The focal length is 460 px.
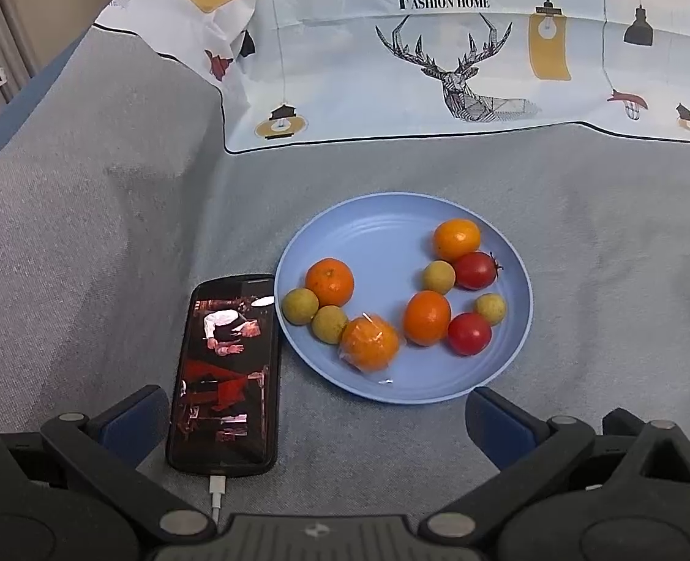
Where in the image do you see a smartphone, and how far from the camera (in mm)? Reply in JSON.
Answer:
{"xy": [226, 373], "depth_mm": 318}

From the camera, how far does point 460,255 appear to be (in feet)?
1.20

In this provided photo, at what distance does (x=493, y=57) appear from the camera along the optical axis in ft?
1.87

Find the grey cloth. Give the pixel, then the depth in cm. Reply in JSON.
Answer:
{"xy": [639, 300], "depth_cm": 35.0}

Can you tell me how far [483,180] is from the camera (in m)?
0.45

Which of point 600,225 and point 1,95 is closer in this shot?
point 600,225

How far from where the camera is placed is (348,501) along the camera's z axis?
263mm

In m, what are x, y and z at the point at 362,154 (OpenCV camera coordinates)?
(0.019, -0.137, 0.486)

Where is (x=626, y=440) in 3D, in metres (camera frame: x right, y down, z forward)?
(0.065, 0.036, 0.085)

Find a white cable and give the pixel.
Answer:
(217, 496)

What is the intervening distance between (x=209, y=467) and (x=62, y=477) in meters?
0.22

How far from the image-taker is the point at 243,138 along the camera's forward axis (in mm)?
519

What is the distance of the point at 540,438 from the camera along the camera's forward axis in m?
0.10

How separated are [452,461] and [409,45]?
52.7 cm

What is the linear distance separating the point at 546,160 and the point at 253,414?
405 mm

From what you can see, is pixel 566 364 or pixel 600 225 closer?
pixel 566 364

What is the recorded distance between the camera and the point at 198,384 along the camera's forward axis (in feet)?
1.03

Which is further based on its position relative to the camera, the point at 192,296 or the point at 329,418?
the point at 192,296

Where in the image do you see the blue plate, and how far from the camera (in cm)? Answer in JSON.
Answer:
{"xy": [382, 233], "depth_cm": 39.6}

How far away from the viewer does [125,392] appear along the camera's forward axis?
0.26m

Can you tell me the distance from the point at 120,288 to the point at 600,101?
61.6cm
